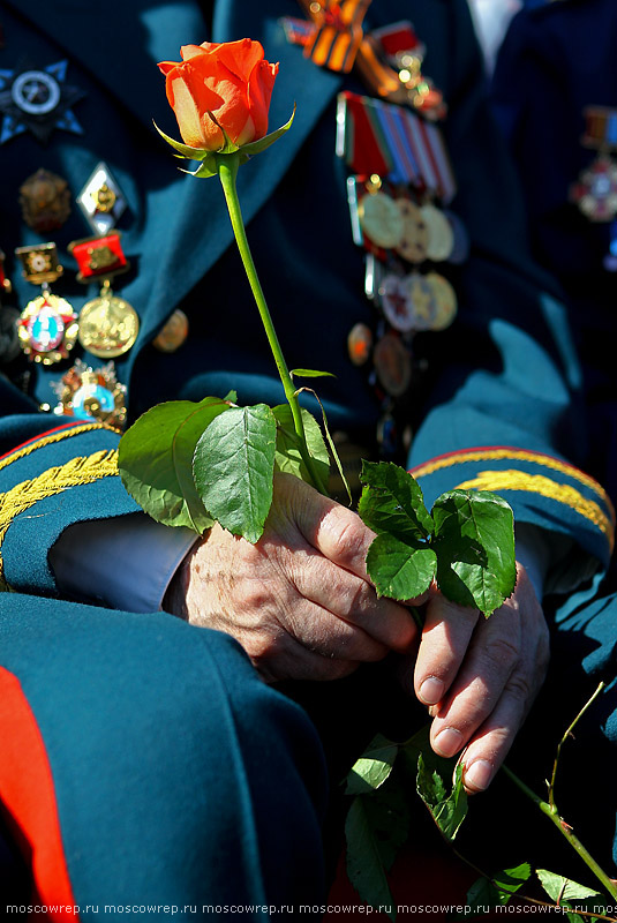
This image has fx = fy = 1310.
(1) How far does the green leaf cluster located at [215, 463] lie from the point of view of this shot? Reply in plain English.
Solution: Estimated at 58.3 cm.
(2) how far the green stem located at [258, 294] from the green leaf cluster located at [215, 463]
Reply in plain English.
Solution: Estimated: 7.7 cm.
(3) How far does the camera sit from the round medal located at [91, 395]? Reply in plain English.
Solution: 80.0 cm.
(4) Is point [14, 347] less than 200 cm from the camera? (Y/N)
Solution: Y
